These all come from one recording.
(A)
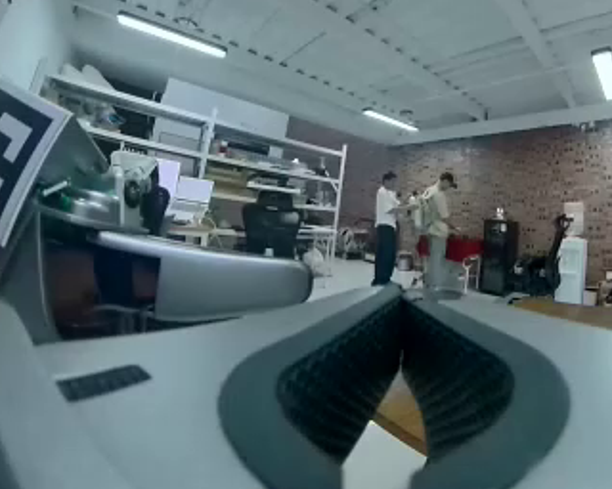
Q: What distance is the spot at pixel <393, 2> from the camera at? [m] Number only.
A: 1.78
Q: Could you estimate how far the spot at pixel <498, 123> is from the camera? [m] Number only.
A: 3.46
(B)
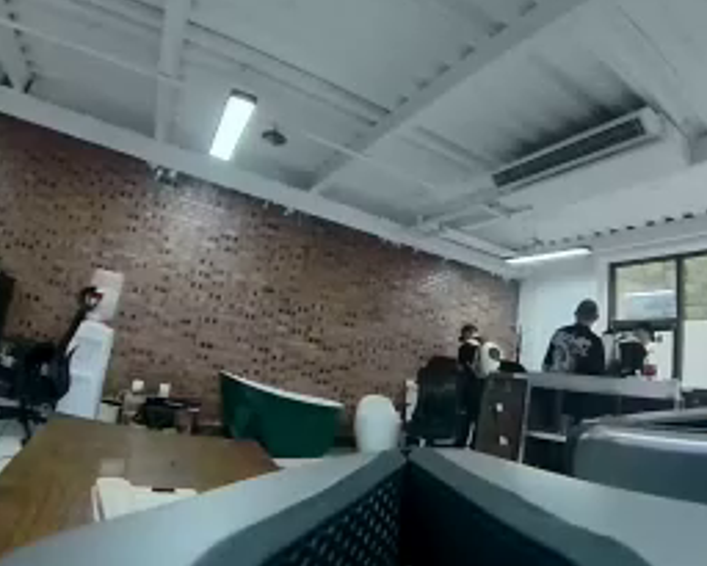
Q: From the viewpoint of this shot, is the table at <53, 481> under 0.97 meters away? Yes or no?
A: yes
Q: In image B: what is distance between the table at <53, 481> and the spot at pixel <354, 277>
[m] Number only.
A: 4.09
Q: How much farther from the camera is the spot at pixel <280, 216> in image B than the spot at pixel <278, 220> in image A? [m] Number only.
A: 1.87
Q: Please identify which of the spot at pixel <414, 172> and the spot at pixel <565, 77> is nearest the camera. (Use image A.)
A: spot at pixel <565, 77>
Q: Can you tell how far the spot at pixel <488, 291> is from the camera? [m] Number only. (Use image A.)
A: 3.46
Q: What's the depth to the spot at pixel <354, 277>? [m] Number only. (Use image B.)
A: 4.69
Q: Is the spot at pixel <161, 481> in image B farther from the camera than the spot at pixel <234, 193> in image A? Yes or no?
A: no
